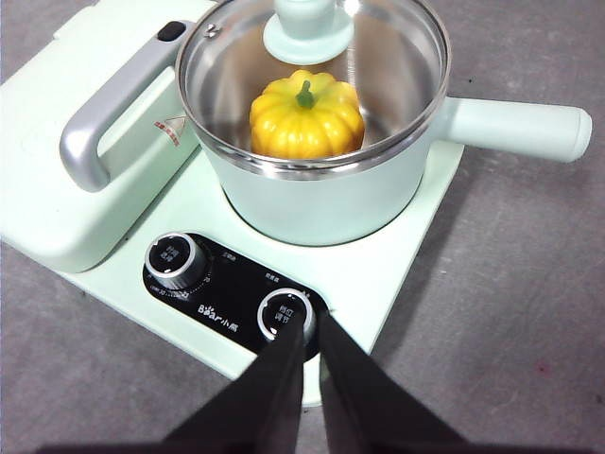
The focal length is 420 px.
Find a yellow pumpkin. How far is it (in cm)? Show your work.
Position in the image: (305, 117)
Endpoints: (250, 114), (359, 114)
Apparent size = 359 - 250 = 109 px
Physical size: about 7.5 cm
Distance = focal length * physical size / apparent size = 420 * 7.5 / 109 = 28.9 cm
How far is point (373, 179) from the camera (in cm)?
23.1
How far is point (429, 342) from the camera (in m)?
0.31
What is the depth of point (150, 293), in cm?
28.1
